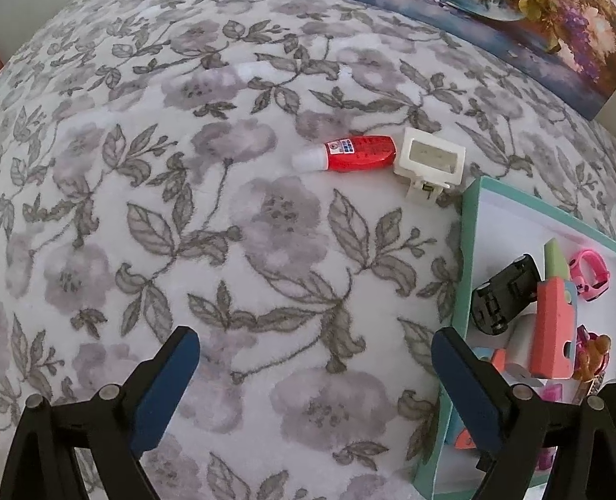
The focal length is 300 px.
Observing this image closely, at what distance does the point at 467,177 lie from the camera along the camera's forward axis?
0.22m

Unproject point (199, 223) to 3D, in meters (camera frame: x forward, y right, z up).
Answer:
(0.198, -0.075, 0.018)

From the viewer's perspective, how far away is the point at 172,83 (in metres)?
0.24

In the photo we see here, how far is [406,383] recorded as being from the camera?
175 mm

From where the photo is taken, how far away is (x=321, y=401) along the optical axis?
169 millimetres

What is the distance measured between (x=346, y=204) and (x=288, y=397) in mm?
135

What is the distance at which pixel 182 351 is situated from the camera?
0.10m

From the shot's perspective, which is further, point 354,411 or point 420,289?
point 420,289

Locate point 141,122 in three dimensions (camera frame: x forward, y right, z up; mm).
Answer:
(221, -150, 114)

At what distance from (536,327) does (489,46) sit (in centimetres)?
38.1

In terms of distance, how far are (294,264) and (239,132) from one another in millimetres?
117

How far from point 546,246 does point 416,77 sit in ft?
0.69

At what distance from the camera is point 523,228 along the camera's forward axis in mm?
211

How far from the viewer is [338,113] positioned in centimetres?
23.2

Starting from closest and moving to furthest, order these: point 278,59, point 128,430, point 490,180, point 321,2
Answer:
point 128,430
point 490,180
point 278,59
point 321,2

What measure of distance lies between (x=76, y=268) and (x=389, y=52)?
365 mm

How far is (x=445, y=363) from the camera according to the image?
0.316ft

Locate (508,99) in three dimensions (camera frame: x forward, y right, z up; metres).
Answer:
(0.264, 0.238, 0.179)

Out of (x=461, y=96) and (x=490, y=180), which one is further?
(x=461, y=96)

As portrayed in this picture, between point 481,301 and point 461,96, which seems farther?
point 461,96

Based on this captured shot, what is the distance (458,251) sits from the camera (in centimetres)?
20.5

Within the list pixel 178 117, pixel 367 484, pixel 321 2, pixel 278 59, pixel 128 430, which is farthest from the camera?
pixel 321 2

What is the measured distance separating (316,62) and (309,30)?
6.6 centimetres
